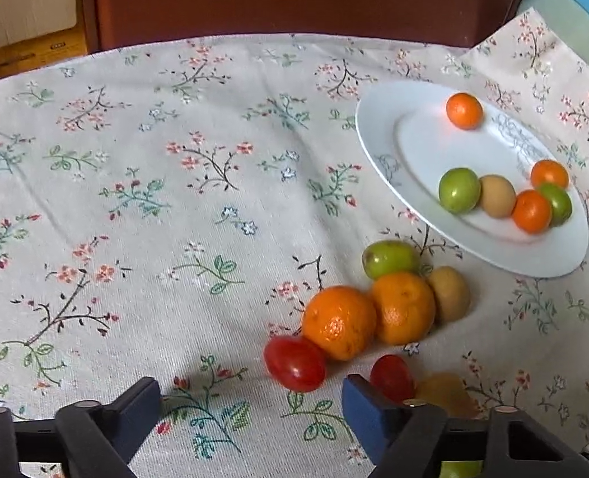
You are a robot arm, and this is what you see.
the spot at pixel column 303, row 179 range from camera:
254 mm
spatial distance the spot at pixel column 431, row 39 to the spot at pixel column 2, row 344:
473 mm
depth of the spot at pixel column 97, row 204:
220 mm
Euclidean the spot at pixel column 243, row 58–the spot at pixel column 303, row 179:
149 mm
